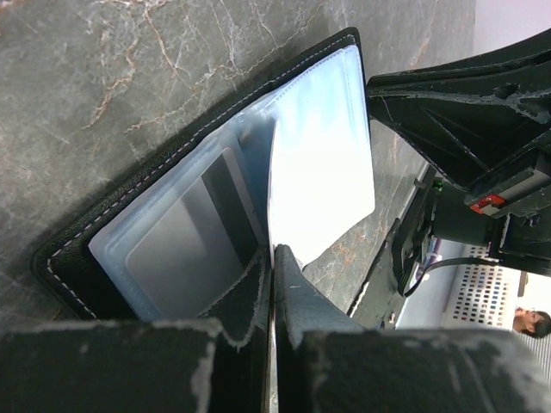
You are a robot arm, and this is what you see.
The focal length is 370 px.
Of the spot at (225, 150) and the spot at (15, 40), which is a longer way from the camera?
Answer:
The spot at (225, 150)
Could you tell me how far apart the spot at (455, 36) and the spot at (100, 335) really are? In mm, please.
Answer:
~488 millimetres
Looking at this photo, what's the depth of the spot at (455, 36)? In mm, please.
Answer:
~418 millimetres
What distance is the spot at (30, 253) from the camera at? In mm, please.
Answer:
~87 millimetres
Which is nearer in depth, the spot at (100, 335) or the spot at (344, 55)?
Answer:
The spot at (100, 335)
Does the gap between the lens and the spot at (208, 83) exceed 240 millimetres? Yes or no?
Answer:
No
